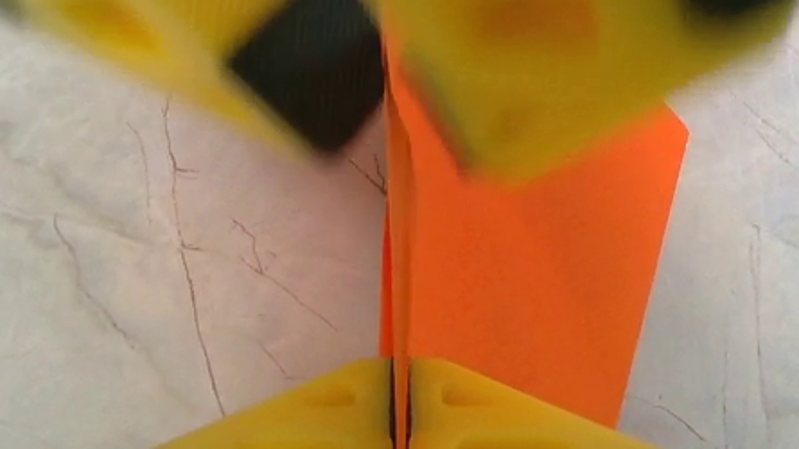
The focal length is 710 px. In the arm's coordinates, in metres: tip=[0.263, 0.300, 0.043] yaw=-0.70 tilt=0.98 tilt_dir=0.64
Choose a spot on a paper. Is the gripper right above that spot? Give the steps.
Paper: at (543, 237)
Going straight down, the gripper lands at: (340, 421)
Offset right in the image ≈ 0.040 m
Offset up in the image ≈ 0.035 m
Image right, in the arm's axes = (cos(yaw), sin(yaw)) = (cos(-0.70), sin(-0.70)) = (0.765, -0.644)
Image up, in the arm's axes = (-sin(yaw), cos(yaw)) = (0.644, 0.765)
Move = offset right × image right + offset up × image up = 0.040 × (0.765, -0.644) + 0.035 × (0.644, 0.765) = (0.053, 0.001) m
Goal = tip + move = (0.263, 0.300) + (0.053, 0.001) = (0.316, 0.301) m
Distance to move = √(0.053² + 0.001²) = 0.053 m
Lined up (within 0.02 m)? 0.053 ≥ 0.02, so no
